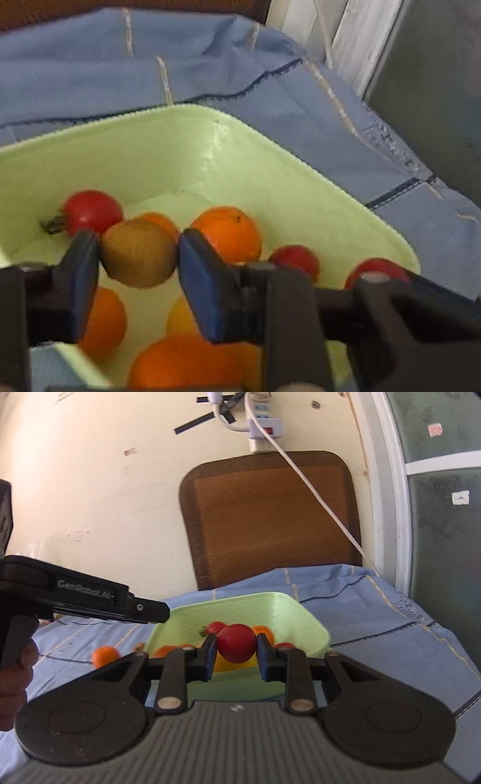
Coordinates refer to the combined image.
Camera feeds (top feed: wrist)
the pale green tray at [283, 188] camera range ... 296 mm.
distance from the pale green tray at [283, 188] to point [82, 209] ... 113 mm.
range to point [292, 188] ... 293 mm.
nearer of point [345, 63] and the brown kiwi at [138, 256] ... The brown kiwi at [138, 256].
viewer distance to point [382, 64] ... 544 mm.
